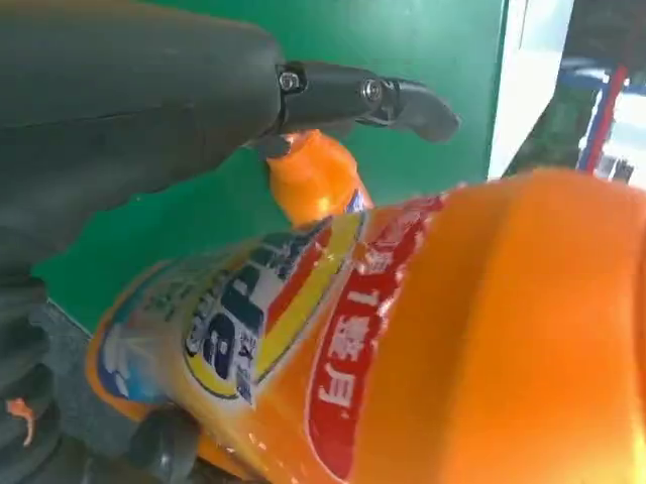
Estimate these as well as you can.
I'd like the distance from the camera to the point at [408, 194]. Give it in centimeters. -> Roughly 61.8 centimeters.
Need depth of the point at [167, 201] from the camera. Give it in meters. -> Roughly 0.298 meters.
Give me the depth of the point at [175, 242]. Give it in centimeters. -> Roughly 30.9 centimeters.
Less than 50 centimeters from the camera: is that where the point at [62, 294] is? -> Yes.
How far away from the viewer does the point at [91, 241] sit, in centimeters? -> Roughly 25.8 centimeters.
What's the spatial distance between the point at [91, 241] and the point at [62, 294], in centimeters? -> Roughly 3.3 centimeters.
